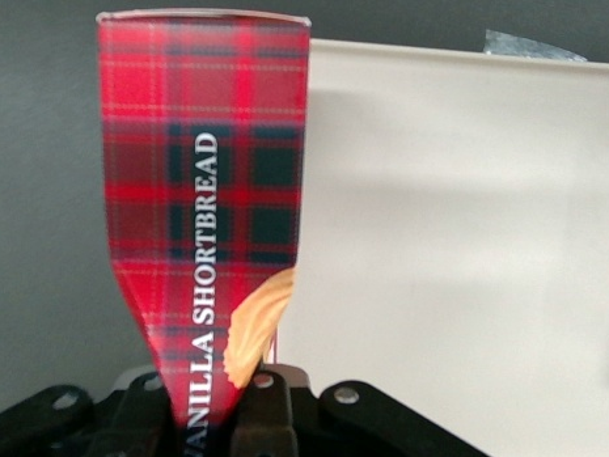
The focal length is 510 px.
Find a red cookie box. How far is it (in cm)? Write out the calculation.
Pixel: (202, 233)
Edges: (109, 246), (296, 246)
Apparent span = 296 − 109 = 187 px
Actual span ≈ 3.9 cm
Distance from the camera = focal length × actual span ÷ apparent span = 510 × 3.9 ÷ 187 = 10.6 cm
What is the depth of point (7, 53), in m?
0.28
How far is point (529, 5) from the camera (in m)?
0.31
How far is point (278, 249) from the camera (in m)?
0.10
